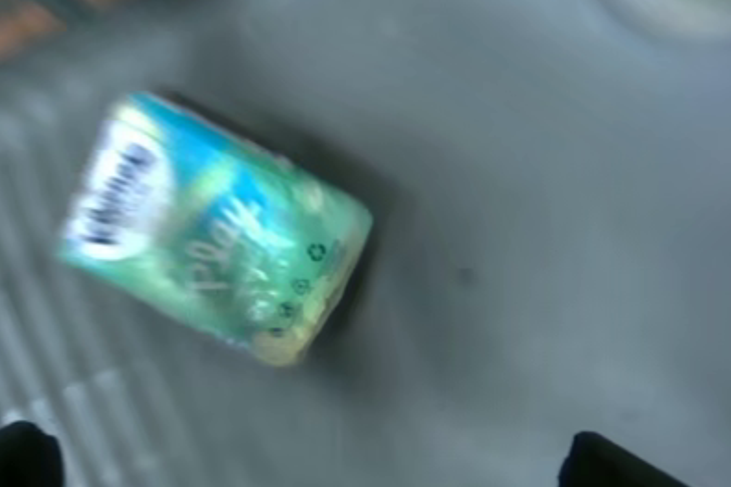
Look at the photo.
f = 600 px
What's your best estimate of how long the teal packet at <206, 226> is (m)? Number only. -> 0.076
